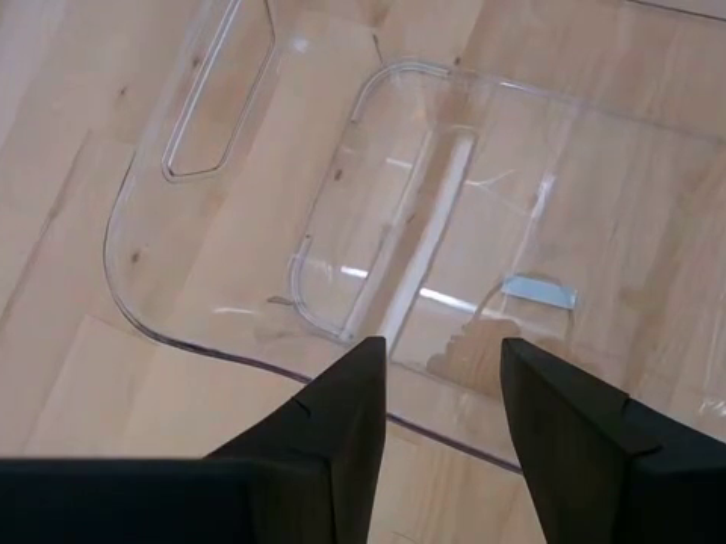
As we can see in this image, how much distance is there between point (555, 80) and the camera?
0.778 ft

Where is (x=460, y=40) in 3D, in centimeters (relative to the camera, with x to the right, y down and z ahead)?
(5.1, -12.1, 25.2)

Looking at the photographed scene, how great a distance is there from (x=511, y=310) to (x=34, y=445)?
0.256m

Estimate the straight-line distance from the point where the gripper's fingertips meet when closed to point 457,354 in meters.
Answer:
0.124

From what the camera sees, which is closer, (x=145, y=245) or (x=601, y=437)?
(x=601, y=437)

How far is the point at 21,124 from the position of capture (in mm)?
301

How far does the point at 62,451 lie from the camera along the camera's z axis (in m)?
0.264

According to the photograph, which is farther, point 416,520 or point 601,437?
point 416,520

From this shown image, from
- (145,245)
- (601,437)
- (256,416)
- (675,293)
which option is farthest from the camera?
(145,245)

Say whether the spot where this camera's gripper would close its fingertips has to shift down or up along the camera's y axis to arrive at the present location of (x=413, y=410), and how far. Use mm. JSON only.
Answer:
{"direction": "down", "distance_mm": 45}

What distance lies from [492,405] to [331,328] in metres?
0.085

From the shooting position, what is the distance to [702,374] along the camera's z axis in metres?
0.202

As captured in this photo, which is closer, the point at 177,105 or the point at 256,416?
the point at 256,416

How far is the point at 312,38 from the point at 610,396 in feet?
0.837

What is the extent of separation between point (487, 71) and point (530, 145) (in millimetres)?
45

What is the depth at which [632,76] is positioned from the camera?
229 millimetres

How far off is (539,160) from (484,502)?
163 millimetres

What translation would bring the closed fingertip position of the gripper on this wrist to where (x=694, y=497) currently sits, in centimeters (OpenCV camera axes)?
(1.4, 0.3, -6.1)

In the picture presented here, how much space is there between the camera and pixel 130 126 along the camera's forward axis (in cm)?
28.6

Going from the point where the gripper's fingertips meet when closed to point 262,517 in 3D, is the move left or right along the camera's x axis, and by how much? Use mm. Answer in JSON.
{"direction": "left", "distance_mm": 28}

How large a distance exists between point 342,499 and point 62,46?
13.31 inches

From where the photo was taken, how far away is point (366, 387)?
7.9 cm

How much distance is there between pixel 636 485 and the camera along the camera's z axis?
0.189ft

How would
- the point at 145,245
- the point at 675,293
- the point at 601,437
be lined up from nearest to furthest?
the point at 601,437 → the point at 675,293 → the point at 145,245

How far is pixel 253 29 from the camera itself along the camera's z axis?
279mm

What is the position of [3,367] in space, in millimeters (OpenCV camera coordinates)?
(-192, 52, 279)

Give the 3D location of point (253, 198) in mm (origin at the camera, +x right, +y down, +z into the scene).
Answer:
(-57, -38, 263)
